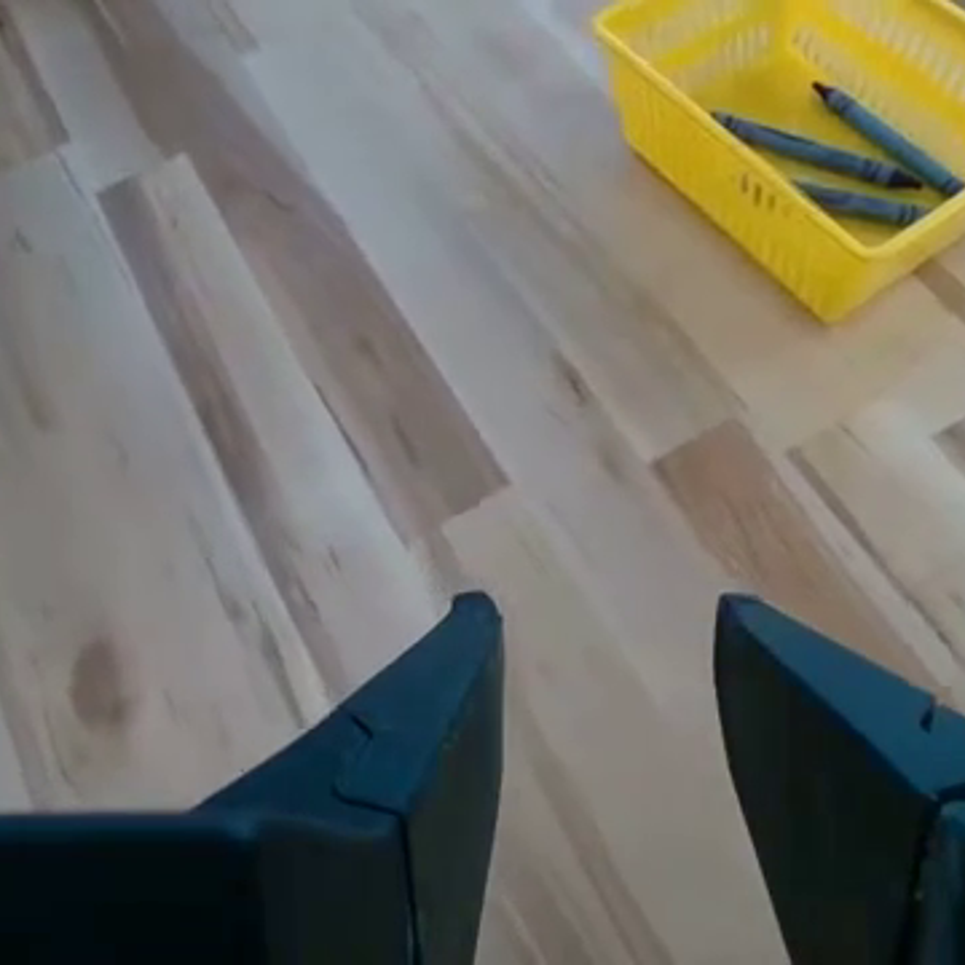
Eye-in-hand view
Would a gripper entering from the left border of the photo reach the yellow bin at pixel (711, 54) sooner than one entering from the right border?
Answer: no
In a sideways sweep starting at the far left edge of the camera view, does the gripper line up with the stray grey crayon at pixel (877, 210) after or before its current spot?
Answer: after
